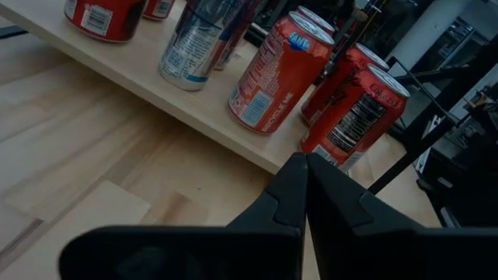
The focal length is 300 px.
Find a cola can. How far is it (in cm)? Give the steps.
Location: (367, 104)
Opposite edges: (331, 100), (377, 139)
Apparent size = √((377 − 331)² + (139 − 100)²) = 60 px
Physical size ≈ 6.3 cm
Distance = focal length × physical size ÷ apparent size = 300 × 6.3 ÷ 60 = 31.5 cm
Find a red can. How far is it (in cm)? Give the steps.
Location: (292, 56)
Opposite edges: (254, 58), (305, 91)
Apparent size = √((305 − 254)² + (91 − 58)²) = 61 px
Physical size ≈ 6.0 cm
Distance = focal length × physical size ÷ apparent size = 300 × 6.0 ÷ 61 = 29.5 cm
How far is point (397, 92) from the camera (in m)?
0.292
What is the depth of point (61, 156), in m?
0.239
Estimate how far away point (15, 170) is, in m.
0.211
